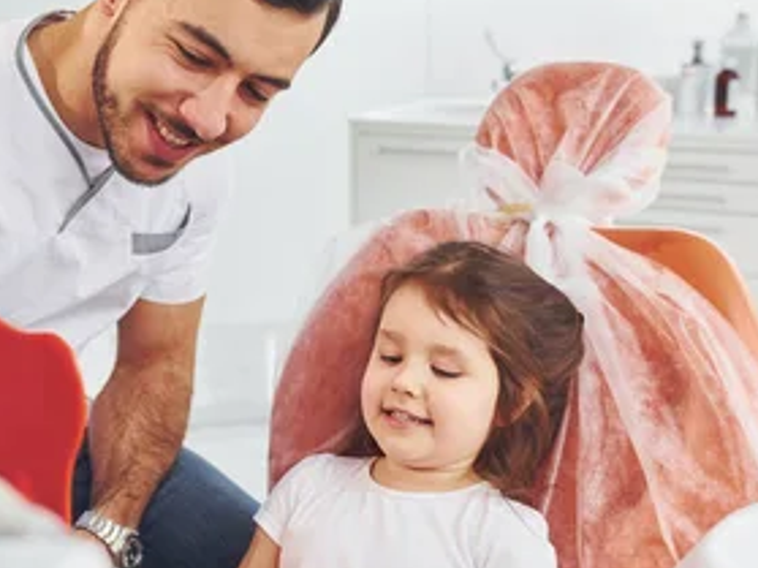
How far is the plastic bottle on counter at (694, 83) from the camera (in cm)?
280.9
